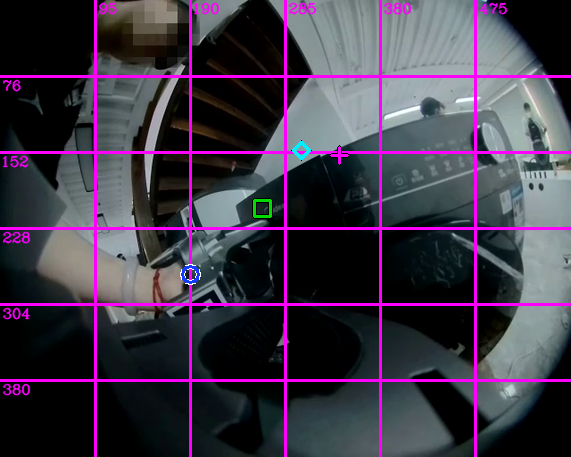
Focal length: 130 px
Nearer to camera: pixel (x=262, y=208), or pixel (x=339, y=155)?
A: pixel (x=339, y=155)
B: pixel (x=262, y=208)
A
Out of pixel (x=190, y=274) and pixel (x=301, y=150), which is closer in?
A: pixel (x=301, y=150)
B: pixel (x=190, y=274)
B
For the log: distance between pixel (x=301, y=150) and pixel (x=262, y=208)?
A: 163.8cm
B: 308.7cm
A
